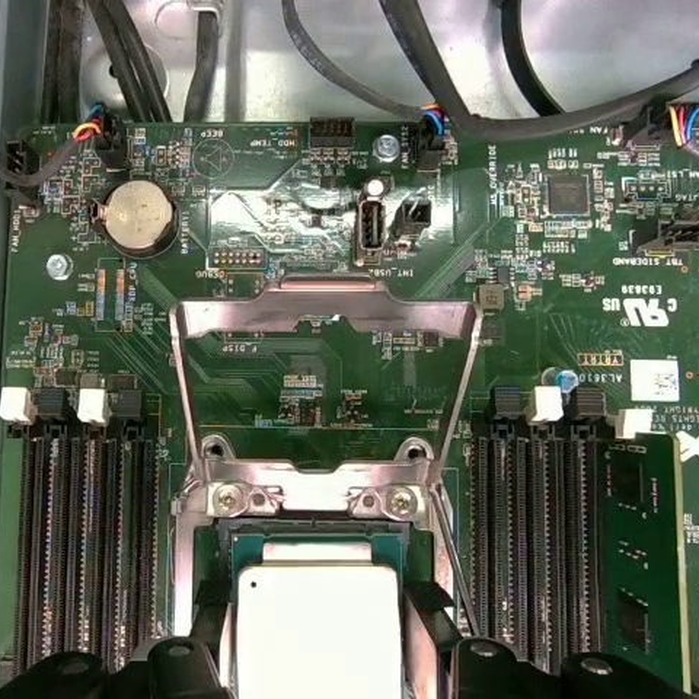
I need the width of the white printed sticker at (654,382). The white printed sticker at (654,382): about 1.3 cm.
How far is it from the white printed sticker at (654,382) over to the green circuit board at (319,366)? Around 9.3 cm, point to point.
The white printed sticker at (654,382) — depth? Around 15.9 cm.
